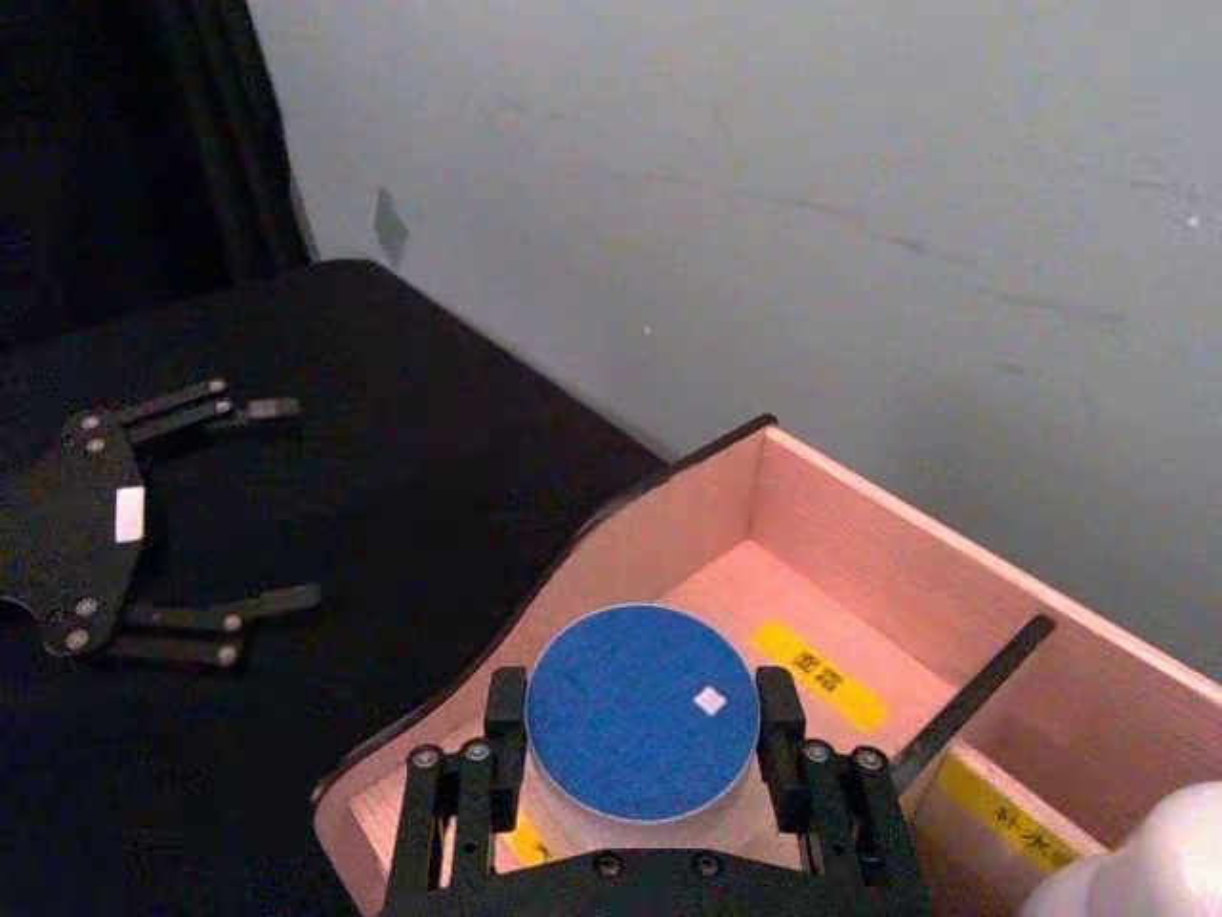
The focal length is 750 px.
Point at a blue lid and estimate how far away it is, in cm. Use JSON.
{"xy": [642, 705], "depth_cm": 15.1}
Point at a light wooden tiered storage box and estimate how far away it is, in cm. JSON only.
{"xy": [760, 535], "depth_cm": 29.5}
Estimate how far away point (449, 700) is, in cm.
22.7
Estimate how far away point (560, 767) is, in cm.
14.5
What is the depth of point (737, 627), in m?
0.267
